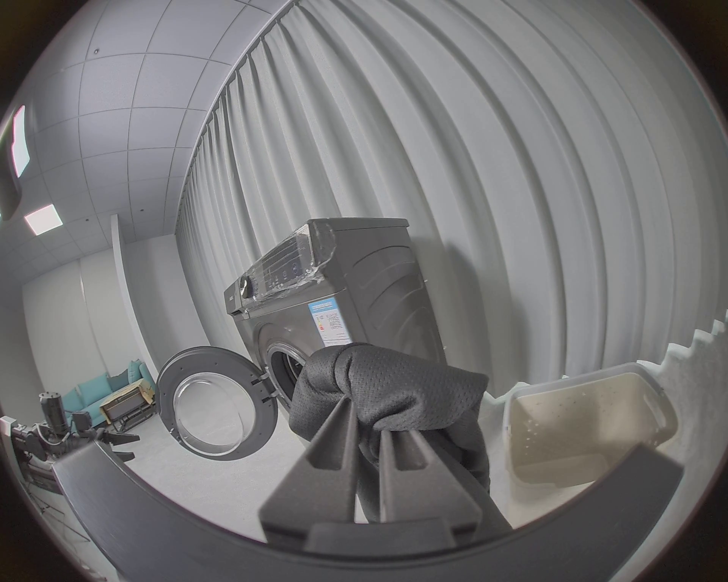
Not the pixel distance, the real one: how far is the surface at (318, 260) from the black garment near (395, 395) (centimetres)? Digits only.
26.2
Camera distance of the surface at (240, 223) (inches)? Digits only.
52.2
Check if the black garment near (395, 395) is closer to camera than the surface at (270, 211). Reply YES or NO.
YES
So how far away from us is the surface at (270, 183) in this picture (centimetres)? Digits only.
111.2
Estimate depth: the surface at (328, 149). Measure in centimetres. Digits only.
78.2
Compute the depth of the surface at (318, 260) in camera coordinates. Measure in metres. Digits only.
0.300
